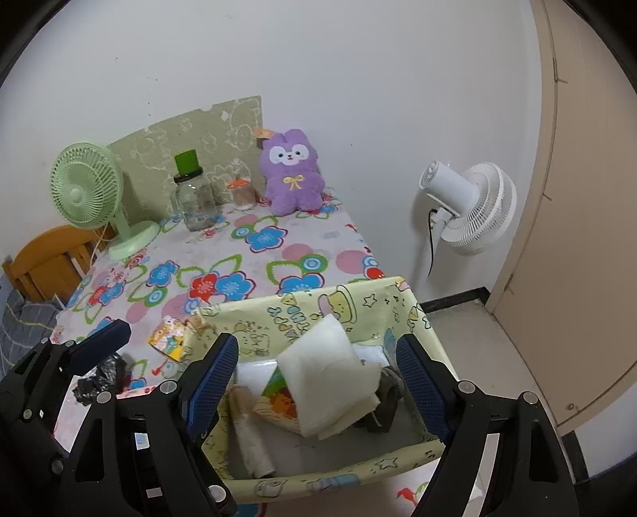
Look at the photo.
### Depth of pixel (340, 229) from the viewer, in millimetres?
478

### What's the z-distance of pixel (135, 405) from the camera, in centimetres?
6.1

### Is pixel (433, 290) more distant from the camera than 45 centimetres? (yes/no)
yes

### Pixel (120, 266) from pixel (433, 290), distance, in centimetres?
119.0

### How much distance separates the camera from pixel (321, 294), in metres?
0.208

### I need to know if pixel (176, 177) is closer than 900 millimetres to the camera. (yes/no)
yes

